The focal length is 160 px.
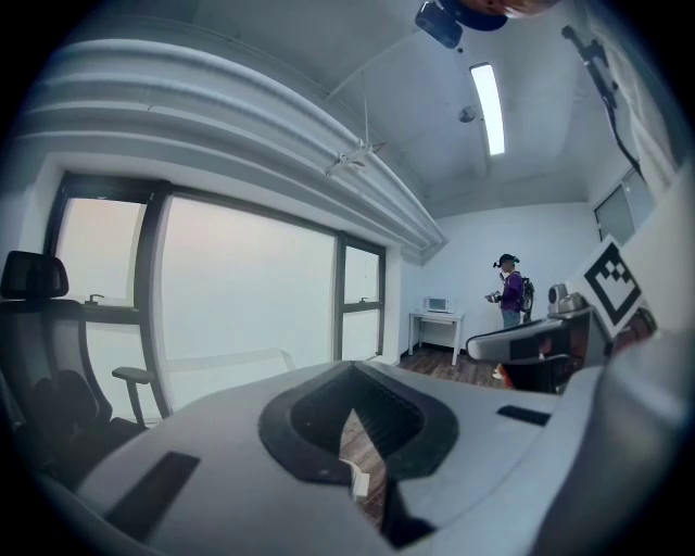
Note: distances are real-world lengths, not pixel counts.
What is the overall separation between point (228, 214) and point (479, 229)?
356.6cm

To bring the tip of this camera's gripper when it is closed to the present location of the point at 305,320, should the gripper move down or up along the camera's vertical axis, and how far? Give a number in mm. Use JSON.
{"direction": "down", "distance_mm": 375}

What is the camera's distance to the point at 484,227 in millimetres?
2349

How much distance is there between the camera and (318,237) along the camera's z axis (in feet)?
5.732

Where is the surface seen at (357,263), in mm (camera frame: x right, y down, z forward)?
(104, -207, 2149)

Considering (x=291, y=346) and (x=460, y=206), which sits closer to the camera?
(x=291, y=346)

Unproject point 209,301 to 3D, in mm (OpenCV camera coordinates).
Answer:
(-1046, 167, 991)

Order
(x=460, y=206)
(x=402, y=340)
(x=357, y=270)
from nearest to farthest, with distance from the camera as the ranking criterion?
1. (x=357, y=270)
2. (x=402, y=340)
3. (x=460, y=206)

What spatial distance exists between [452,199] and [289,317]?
11.546 feet

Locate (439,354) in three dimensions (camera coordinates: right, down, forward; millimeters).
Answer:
(1592, 1352, 2562)

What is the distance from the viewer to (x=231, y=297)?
1117 mm

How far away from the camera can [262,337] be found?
127.8 centimetres

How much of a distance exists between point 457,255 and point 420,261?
709mm

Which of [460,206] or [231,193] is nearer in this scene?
[231,193]

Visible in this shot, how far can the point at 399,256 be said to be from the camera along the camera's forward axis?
2395 millimetres

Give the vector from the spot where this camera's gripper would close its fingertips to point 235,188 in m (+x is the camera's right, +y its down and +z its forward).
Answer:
(-0.822, -0.697, 0.824)

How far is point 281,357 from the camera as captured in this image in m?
1.389

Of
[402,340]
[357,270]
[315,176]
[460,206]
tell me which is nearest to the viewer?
[315,176]

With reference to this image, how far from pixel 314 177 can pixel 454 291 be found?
2.856 m

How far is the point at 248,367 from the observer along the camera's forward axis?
1.159 m

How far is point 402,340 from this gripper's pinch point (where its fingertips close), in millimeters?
2615

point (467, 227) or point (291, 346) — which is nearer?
point (291, 346)

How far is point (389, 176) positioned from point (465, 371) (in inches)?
103.53

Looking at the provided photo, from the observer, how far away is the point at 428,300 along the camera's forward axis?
2683 millimetres

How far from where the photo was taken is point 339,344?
180.4 cm

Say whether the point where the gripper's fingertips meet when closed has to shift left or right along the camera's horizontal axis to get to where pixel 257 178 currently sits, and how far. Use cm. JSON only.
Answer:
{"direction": "left", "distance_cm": 64.3}

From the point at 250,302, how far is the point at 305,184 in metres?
1.086
